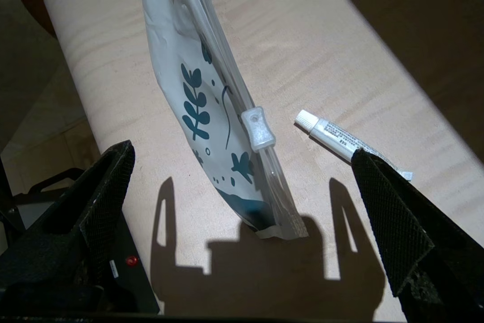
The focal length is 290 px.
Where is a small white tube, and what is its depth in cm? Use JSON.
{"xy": [349, 143], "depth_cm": 17.4}
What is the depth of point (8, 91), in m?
1.226
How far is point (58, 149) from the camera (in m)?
1.091
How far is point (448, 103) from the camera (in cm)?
18.4
